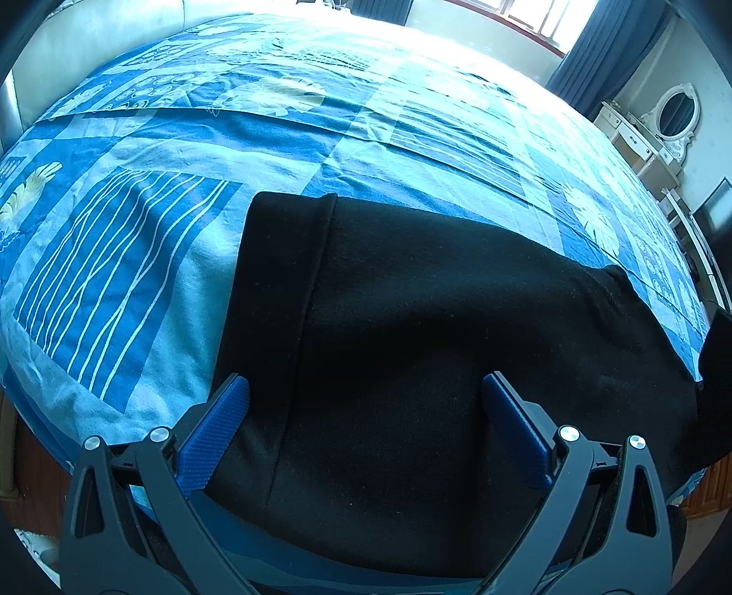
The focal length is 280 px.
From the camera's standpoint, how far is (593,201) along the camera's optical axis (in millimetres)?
307

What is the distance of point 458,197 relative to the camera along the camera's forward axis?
203mm

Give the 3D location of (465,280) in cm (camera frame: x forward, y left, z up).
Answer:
(12.4, -4.6, 0.7)

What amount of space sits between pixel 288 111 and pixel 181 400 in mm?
258

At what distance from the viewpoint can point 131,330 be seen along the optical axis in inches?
4.16

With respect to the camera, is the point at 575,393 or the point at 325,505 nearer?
the point at 325,505

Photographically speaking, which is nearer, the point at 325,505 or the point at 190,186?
the point at 325,505

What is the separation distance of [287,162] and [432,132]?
16.2 centimetres

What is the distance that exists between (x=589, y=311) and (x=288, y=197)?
195 millimetres

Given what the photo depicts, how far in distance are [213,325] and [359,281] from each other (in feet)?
0.23

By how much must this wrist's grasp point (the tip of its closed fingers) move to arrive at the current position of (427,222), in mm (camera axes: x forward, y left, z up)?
(8, -32, 72)

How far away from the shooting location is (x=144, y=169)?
0.16 metres

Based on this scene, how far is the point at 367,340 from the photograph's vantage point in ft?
0.35

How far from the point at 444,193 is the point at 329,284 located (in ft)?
0.45

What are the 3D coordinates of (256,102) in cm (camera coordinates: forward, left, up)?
(22.7, 11.4, 20.1)

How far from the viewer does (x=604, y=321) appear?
0.478ft

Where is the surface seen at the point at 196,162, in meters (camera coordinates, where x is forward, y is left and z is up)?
(0.166, 0.126, 0.100)

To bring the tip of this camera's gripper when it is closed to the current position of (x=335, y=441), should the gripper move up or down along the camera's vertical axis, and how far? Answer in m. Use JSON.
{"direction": "down", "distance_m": 0.020}

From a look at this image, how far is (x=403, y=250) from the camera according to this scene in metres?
0.13

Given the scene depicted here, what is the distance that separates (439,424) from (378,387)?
1.17 inches

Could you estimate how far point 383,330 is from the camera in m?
0.11

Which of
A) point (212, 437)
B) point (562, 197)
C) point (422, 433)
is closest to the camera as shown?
point (212, 437)

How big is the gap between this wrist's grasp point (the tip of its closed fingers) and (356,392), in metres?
0.03

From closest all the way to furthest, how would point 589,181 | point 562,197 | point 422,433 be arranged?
1. point 422,433
2. point 562,197
3. point 589,181

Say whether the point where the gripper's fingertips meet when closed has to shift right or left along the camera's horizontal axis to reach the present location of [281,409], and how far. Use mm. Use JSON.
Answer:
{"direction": "left", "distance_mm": 32}

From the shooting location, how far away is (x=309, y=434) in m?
0.10

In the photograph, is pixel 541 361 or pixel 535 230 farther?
pixel 535 230
